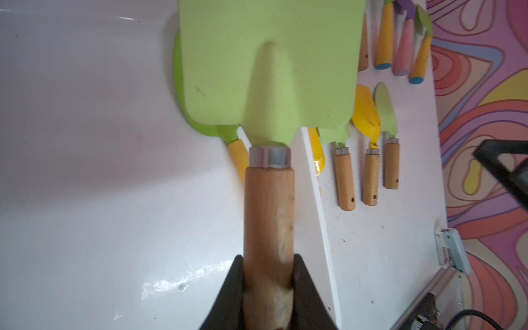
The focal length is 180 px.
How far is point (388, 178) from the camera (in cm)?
34.1
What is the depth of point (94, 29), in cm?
13.9
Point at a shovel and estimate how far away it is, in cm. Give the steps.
Position in the image: (382, 96)
Edges: (382, 82), (394, 189)
Span in pixels = √((394 - 382)² + (189 - 82)²) = 108 px
True span ≈ 19.2 cm
Depth = focal length · true span / span in pixels = 180 · 19.2 / 108 = 32.0 cm
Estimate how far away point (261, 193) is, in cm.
7.6
